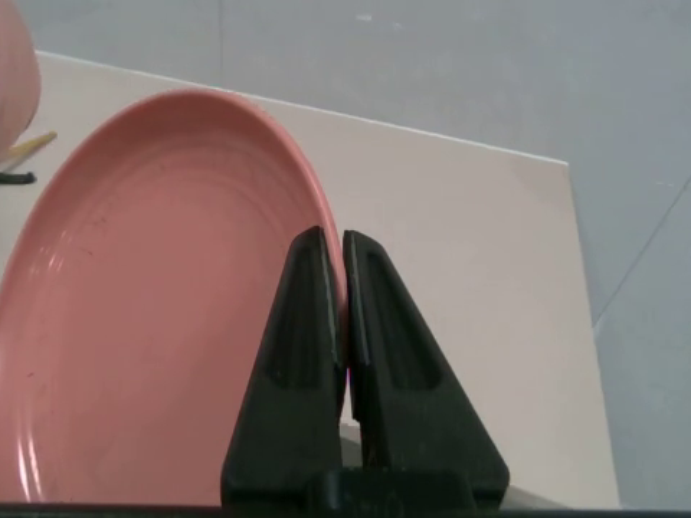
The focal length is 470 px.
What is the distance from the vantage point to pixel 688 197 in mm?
735

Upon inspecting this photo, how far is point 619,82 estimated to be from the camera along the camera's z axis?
0.67 meters

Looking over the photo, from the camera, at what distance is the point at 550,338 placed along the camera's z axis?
515mm

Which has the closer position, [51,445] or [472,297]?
[51,445]

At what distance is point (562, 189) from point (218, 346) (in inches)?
27.25

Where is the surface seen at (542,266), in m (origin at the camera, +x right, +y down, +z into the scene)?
(0.242, 0.009, 0.610)

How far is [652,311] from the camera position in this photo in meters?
0.87

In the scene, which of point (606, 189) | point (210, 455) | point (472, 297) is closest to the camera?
point (210, 455)

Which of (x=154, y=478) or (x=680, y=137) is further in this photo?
(x=680, y=137)

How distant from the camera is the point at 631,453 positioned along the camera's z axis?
1101 mm

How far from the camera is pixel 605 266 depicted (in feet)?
2.77

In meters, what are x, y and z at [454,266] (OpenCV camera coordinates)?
(0.129, 0.009, 0.584)

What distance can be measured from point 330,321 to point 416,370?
1.9 centimetres

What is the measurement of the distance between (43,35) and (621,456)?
1.55m

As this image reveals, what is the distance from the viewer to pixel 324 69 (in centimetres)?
78.0

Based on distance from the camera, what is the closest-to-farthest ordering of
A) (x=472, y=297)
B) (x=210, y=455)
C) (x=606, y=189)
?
(x=210, y=455) → (x=472, y=297) → (x=606, y=189)

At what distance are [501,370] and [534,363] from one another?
0.04 meters

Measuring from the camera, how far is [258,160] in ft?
0.49

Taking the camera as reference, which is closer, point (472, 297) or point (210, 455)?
point (210, 455)

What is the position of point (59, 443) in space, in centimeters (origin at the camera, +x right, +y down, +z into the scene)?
(-10.6, 6.8, 16.2)

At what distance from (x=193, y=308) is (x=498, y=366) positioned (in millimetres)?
384

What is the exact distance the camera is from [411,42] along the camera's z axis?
715 mm

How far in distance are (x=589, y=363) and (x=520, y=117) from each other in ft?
1.32
